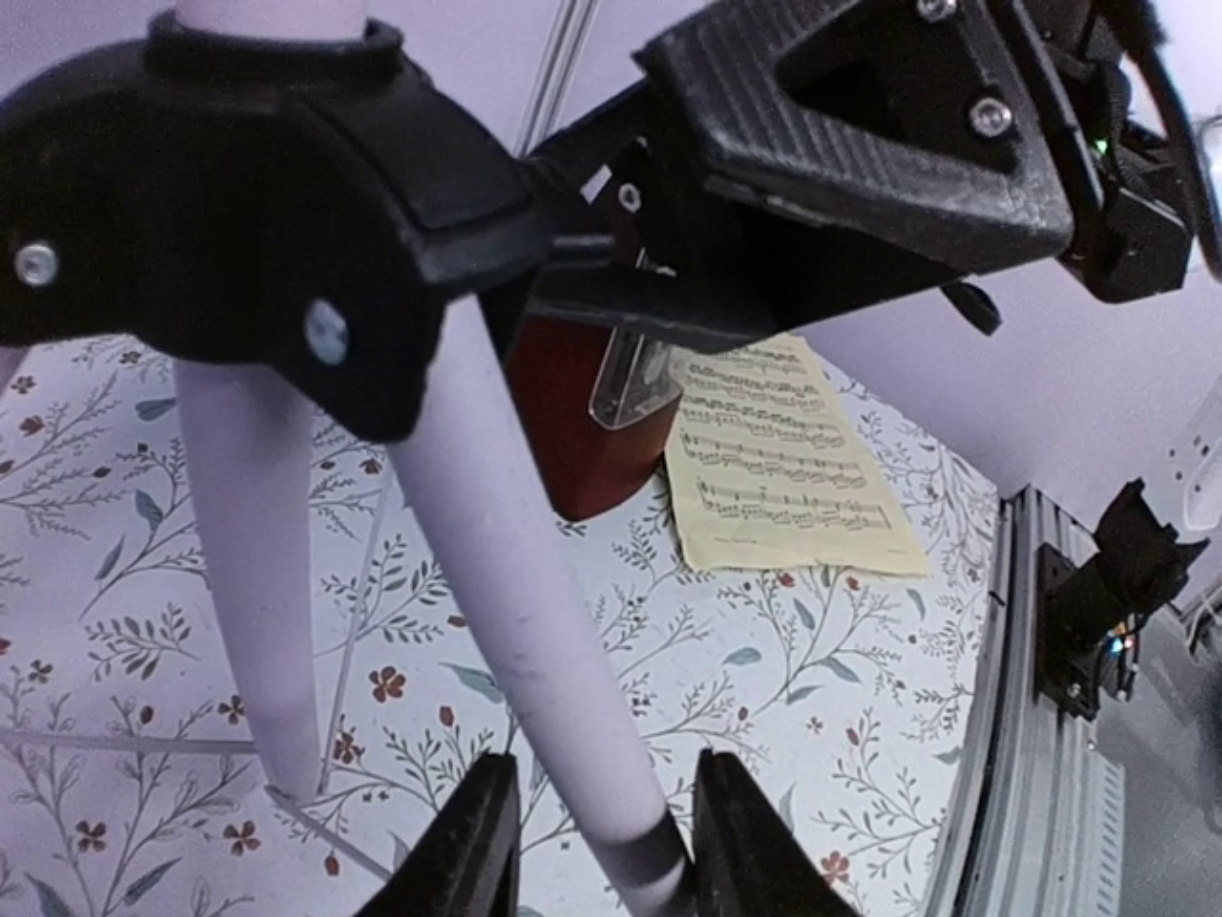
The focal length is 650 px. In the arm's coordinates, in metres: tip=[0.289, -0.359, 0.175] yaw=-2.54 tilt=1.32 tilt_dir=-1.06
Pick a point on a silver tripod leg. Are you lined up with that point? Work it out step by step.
Silver tripod leg: pixel (506, 574)
Spot straight below the gripper: (455, 912)
Offset right in the picture ≈ -0.026 m (measured parallel to the ground, though from here the point appears right of the landing spot)
Offset up in the picture ≈ 0.003 m
Picture right, in the arm's axes = (cos(yaw), sin(yaw)) = (cos(-2.54), sin(-2.54)) = (-0.824, -0.566)
Picture up, in the arm's axes = (-sin(yaw), cos(yaw)) = (0.566, -0.824)
Move = offset right · picture right + offset up · picture up = -0.026 · (-0.824, -0.566) + 0.003 · (0.566, -0.824) = (0.023, 0.012) m
Goal = tip + move = (0.289, -0.359) + (0.023, 0.012) = (0.312, -0.347) m
Distance to move = √(0.023² + 0.012²) = 0.026 m
Lined up (within 0.02 m)? 0.026 ≥ 0.02, so no
